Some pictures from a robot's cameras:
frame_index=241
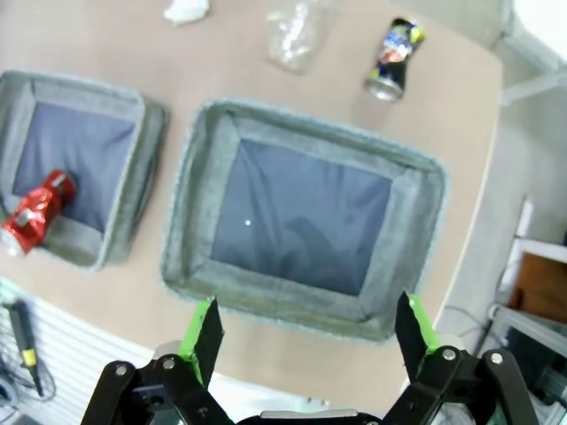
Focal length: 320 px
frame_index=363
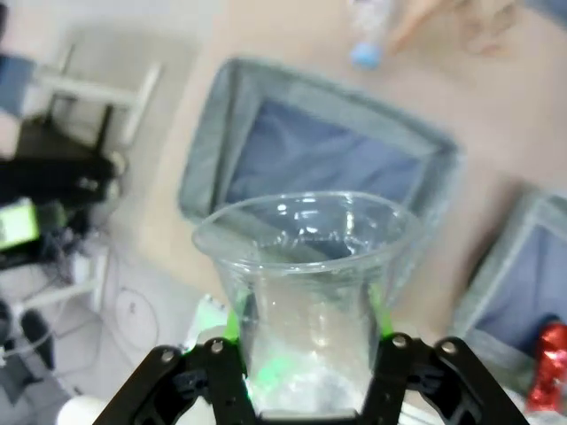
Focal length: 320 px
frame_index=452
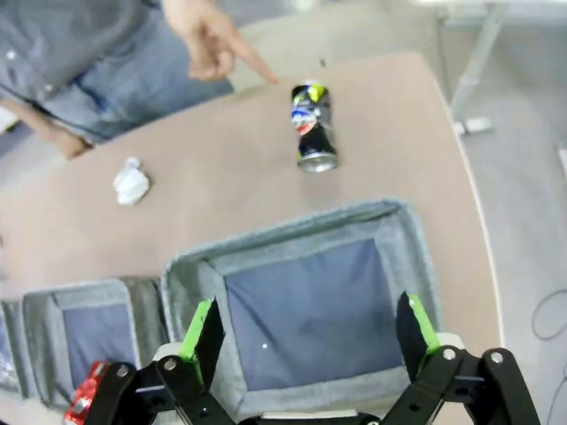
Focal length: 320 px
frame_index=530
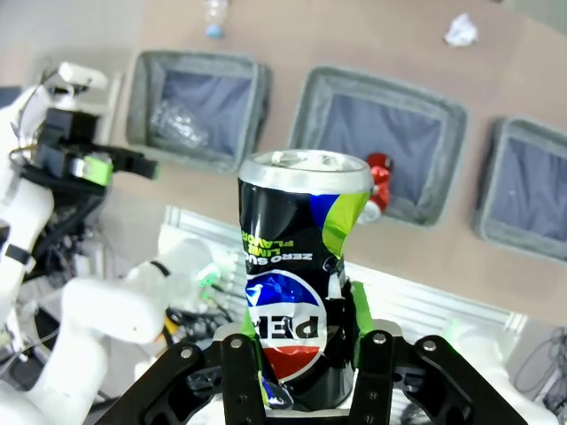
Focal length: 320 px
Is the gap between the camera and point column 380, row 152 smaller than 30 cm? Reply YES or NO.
NO

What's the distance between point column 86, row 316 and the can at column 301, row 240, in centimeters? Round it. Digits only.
59

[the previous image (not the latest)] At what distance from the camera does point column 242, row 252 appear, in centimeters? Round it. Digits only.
40

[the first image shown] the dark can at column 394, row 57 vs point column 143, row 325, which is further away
point column 143, row 325

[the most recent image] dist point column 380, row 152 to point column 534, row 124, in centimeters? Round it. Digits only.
29

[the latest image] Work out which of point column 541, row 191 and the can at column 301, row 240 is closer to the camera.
can at column 301, row 240

